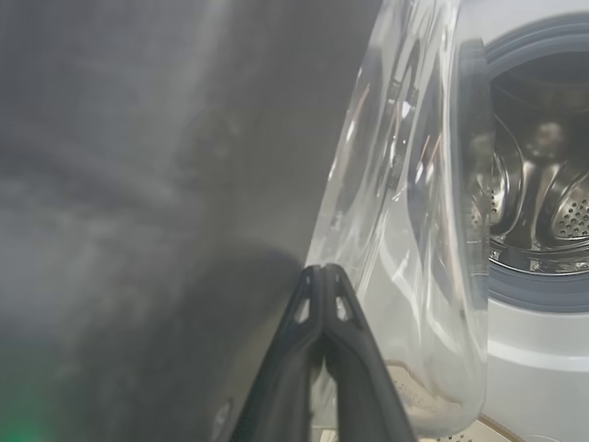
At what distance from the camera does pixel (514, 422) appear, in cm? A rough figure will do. Around 47 cm.
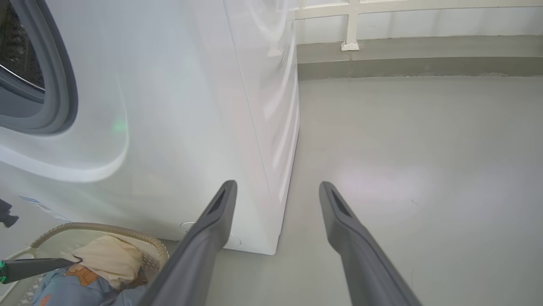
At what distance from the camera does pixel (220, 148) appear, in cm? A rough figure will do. Around 19 cm.
